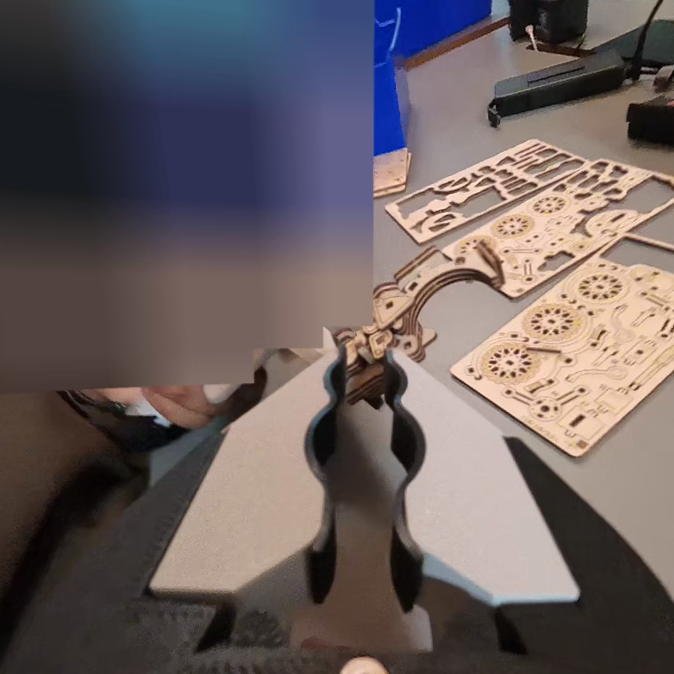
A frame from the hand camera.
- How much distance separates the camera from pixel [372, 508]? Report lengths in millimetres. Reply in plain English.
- 211 millimeters.
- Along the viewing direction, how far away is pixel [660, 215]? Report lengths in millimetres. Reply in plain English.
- Approximately 300 millimeters.
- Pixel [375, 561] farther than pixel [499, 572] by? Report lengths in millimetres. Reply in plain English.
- About 130 millimeters.
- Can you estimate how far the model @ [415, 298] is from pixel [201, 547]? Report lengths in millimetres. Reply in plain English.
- Best guess: 135 millimeters.
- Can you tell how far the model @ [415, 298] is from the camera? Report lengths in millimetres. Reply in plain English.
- 180 millimeters, roughly.
